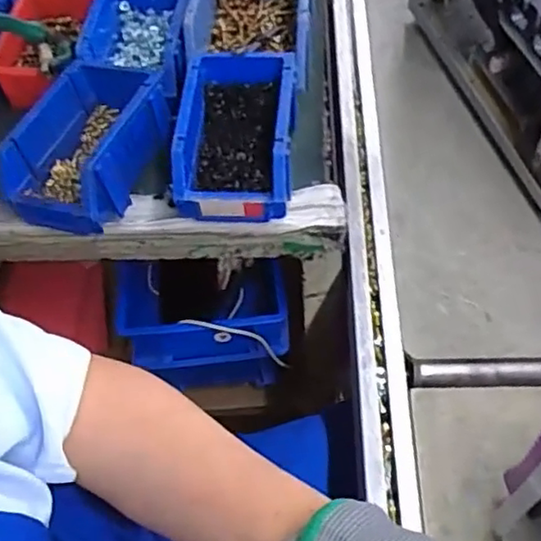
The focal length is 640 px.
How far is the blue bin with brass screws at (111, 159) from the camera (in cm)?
58.2
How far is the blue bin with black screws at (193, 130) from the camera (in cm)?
58.4
